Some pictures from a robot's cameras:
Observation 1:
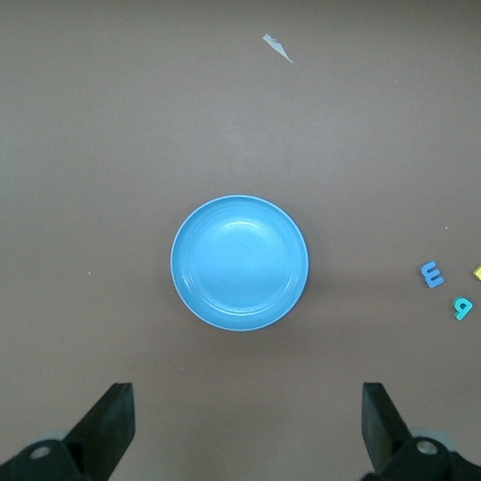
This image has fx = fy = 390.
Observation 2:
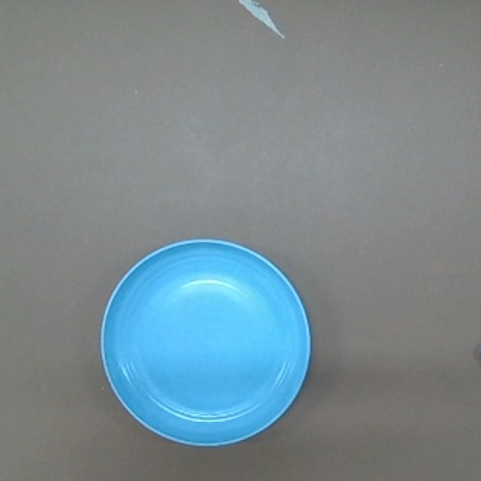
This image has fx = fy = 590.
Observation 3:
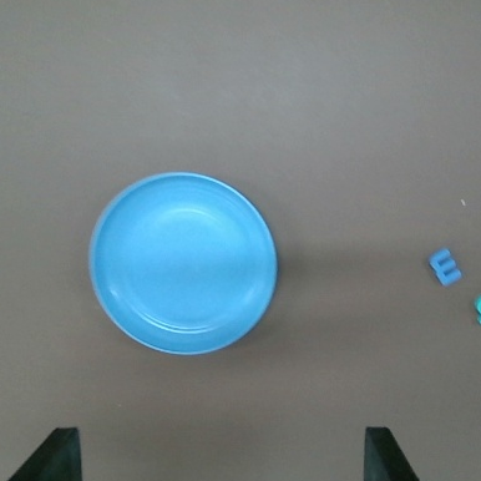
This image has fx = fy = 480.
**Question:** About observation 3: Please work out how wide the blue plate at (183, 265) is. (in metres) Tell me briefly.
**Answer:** roughly 0.201 metres

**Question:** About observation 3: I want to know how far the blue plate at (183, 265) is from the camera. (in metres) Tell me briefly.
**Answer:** It's 0.535 metres away.

